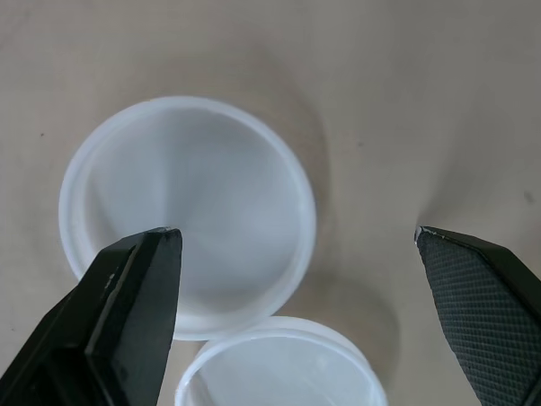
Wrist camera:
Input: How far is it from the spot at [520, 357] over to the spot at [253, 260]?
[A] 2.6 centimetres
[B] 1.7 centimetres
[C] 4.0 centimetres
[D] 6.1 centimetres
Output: D
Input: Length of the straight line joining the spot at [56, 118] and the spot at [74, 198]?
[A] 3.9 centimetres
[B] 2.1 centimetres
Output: B
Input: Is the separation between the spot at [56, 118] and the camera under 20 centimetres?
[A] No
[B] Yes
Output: B
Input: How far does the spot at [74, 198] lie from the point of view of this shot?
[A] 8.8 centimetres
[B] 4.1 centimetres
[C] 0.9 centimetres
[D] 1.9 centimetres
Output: A
